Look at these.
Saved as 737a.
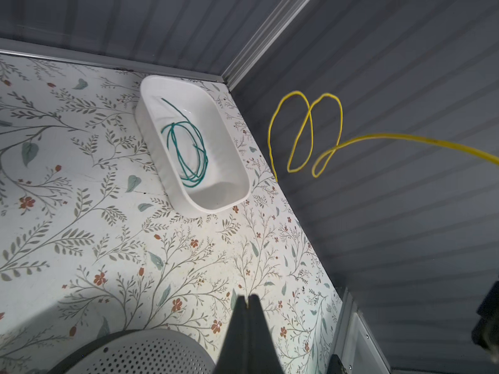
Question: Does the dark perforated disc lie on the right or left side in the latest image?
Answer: Left.

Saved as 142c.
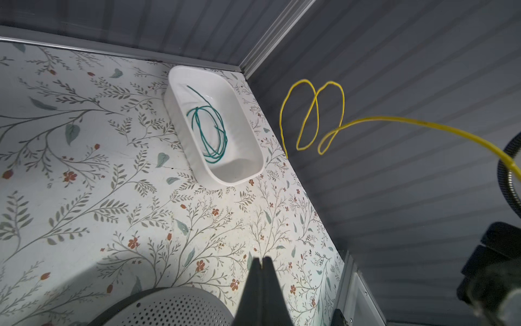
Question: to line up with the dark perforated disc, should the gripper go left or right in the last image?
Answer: Left.

